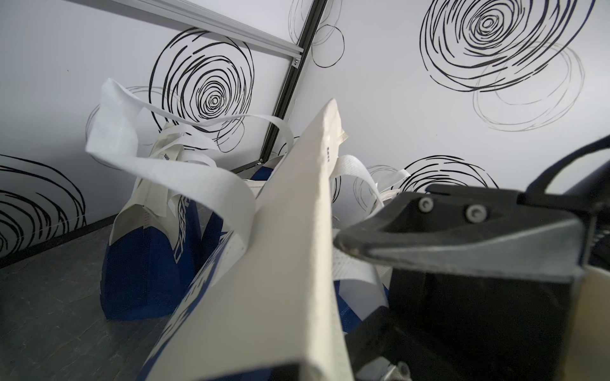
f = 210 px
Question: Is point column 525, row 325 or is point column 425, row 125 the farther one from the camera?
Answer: point column 425, row 125

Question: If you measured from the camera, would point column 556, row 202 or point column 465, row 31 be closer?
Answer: point column 556, row 202

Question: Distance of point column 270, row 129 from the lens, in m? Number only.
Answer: 0.895

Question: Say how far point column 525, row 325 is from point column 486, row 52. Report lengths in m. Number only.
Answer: 0.715

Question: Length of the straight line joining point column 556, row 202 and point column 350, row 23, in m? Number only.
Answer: 0.766

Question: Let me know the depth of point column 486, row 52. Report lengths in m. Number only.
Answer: 0.546

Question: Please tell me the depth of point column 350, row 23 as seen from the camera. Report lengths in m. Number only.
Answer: 0.666

